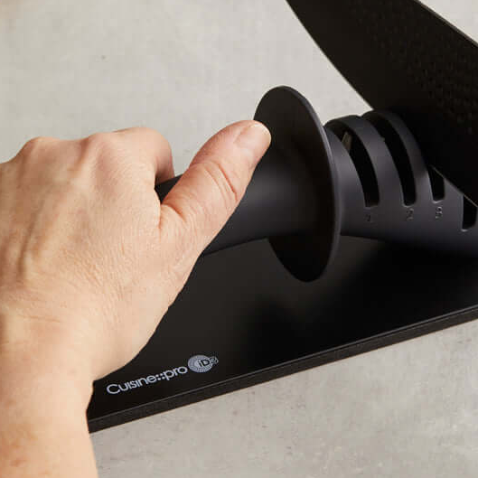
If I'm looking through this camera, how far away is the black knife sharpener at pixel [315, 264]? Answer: 65.7 centimetres
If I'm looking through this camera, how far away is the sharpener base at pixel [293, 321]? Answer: 68.3 centimetres
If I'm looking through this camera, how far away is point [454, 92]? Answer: 64.2 centimetres
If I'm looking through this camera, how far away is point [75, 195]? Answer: 60.4 centimetres
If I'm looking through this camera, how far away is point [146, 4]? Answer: 83.6 centimetres
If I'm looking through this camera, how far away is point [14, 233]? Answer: 59.6 centimetres
